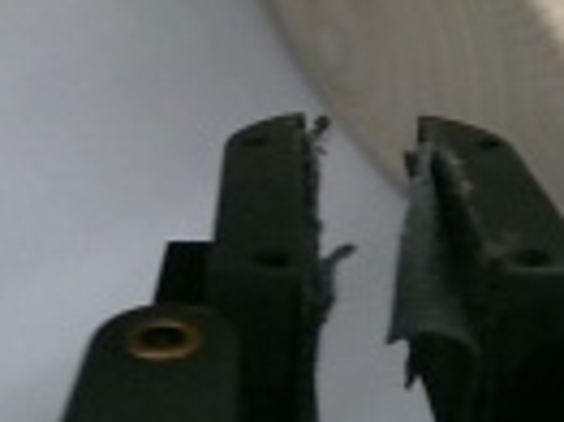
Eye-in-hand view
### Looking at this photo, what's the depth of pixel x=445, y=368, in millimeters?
84 millimeters.

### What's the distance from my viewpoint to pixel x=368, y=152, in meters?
0.194 meters.

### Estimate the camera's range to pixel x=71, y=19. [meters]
0.211 meters.

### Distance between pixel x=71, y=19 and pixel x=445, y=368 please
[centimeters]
15.2 centimeters.

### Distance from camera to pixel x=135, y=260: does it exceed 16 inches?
No.

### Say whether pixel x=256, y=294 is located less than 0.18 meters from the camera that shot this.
Yes.

